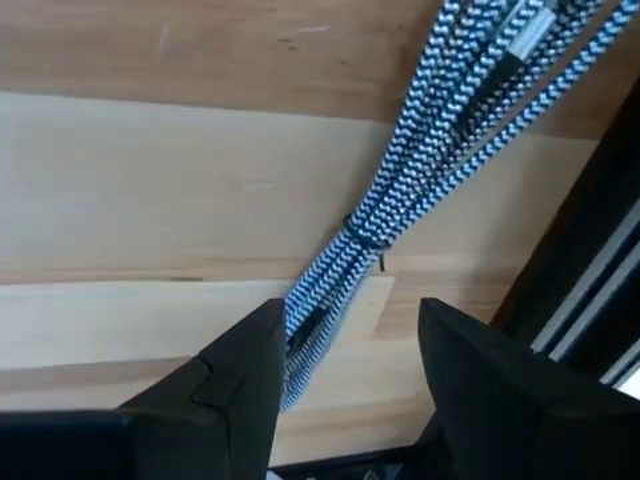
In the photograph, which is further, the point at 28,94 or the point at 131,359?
the point at 131,359

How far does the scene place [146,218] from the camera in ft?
0.378

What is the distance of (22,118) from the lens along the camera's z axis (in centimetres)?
9.2

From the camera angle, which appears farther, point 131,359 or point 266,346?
point 131,359

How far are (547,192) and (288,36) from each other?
9.6cm

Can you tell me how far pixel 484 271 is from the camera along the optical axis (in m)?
0.158

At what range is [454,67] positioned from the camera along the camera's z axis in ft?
0.313

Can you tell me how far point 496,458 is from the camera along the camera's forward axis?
7.0cm

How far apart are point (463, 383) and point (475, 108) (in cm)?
6.3

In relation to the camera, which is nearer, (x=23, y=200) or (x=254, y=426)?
(x=254, y=426)

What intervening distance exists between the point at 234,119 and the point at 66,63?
0.036 metres

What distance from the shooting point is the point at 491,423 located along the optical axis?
0.233ft

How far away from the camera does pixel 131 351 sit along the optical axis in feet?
0.490

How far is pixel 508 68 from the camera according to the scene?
0.321 feet

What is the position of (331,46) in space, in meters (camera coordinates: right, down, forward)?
(0.002, -0.043, 0.095)

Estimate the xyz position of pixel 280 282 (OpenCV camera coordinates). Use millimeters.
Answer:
(-13, 14, 141)

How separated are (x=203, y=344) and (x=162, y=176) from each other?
70 mm

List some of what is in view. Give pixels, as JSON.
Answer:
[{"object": "blue-and-white braided cable", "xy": [443, 120]}]
